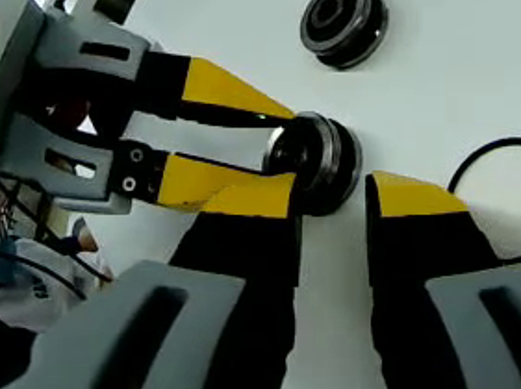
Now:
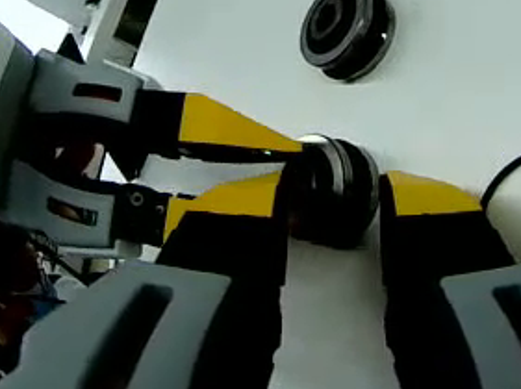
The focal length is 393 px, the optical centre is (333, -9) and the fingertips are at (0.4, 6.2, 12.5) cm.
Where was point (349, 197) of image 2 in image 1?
[335, 170]
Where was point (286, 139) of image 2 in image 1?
[281, 107]
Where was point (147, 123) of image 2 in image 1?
[150, 83]
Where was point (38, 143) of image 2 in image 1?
[39, 96]
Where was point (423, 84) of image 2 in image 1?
[409, 76]
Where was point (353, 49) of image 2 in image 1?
[349, 40]
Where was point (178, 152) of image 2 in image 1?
[175, 113]
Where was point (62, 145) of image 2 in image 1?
[54, 104]
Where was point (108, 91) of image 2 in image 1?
[115, 50]
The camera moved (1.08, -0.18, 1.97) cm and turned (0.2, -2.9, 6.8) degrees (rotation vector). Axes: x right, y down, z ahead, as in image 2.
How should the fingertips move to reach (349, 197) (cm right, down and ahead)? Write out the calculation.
Same point in image 1: (335, 170)
Lens distortion: too large to triangulate
Estimated depth ≈ 11.8 cm
Right of the camera ≈ 0.5 cm
Down from the camera ≈ 6.9 cm
Offset = (right, down, depth) − fingertips = (0.5, 6.9, 11.8) − (0.4, 6.2, 12.5) = (0.1, 0.7, -0.7) cm
Between the fingers? yes
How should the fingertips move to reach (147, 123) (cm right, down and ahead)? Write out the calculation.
Same point in image 1: (150, 83)
Lens distortion: too large to triangulate
Estimated depth ≈ 13.3 cm
Right of the camera ≈ -7.2 cm
Down from the camera ≈ 5.1 cm
Offset = (right, down, depth) − fingertips = (-7.2, 5.1, 13.3) − (0.4, 6.2, 12.5) = (-7.6, -1.1, 0.8) cm
Between the fingers? no
